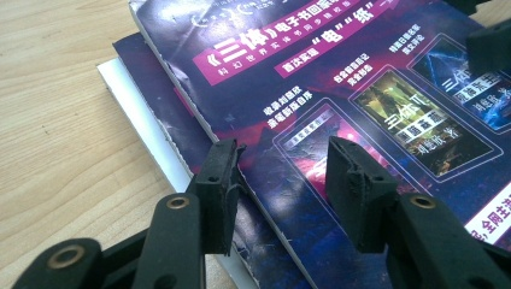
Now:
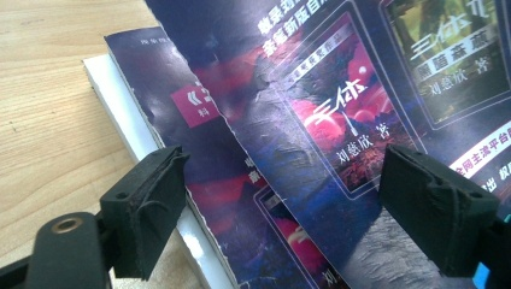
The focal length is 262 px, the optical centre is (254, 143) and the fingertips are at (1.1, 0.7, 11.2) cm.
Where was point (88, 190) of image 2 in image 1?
[111, 180]
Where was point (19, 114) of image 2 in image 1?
[49, 119]
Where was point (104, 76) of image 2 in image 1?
[115, 78]
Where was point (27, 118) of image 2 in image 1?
[55, 121]
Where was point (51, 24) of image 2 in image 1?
[67, 35]
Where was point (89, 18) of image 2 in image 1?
[99, 24]
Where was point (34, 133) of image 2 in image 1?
[62, 133]
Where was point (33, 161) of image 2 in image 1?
[64, 158]
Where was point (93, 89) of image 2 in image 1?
[108, 90]
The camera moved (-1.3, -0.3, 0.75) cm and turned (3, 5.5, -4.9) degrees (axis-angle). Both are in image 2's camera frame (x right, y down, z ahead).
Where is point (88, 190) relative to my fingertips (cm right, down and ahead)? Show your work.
Same point in image 1: (111, 180)
Lens distortion: small
With the camera's turn undone = (111, 180) rotated by (-3, -5.5, 4.9) degrees = (72, 182)
Parallax in x = 72 - 88 = -16 px
Pixels from centre = 72 - 254 = -182 px
Depth = (focal length * move right - pixels from centre * move ahead) / parallax = (262 * (-1.3) - (-182) * 0.75) / (-16) = (-340.6 - (-136.5)) / (-16) = -204.1 / (-16) = 12.8 cm
Right of the camera = (x - centre x) * depth / focal length = (88 - 254) * 12.8 / 262 = -8.1 cm
Down from the camera = (y - centre y) * depth / focal length = (190 - 143) * 12.8 / 262 = 2.3 cm
From the fingertips = (right, down, depth) - fingertips = (-8.1, 2.3, 12.8) - (1.1, 0.7, 11.2) = (-9.2, 1.6, 1.6) cm
Between the fingers? no
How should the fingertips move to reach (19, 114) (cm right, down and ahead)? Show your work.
Same point in image 1: (49, 119)
Lens distortion: small, but there's too little parallax to triangulate reliably
Estimated depth ≈ 14.1 cm
Right of the camera ≈ -12.8 cm
Down from the camera ≈ -1.6 cm
From the fingertips = (right, down, depth) - fingertips = (-12.8, -1.6, 14.1) - (1.1, 0.7, 11.2) = (-13.9, -2.3, 2.9) cm
Between the fingers? no
